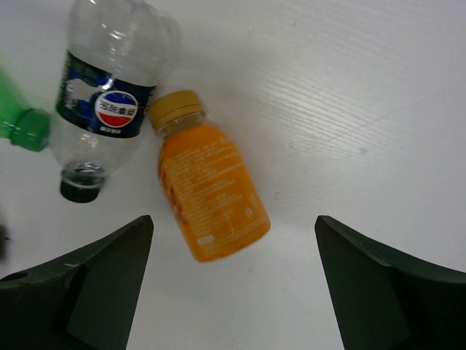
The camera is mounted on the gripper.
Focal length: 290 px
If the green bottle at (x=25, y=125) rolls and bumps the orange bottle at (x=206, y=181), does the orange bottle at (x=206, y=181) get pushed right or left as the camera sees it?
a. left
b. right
b
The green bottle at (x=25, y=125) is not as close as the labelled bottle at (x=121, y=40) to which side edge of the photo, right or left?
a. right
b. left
a
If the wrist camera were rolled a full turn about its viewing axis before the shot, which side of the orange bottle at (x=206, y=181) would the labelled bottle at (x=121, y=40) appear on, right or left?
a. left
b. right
a
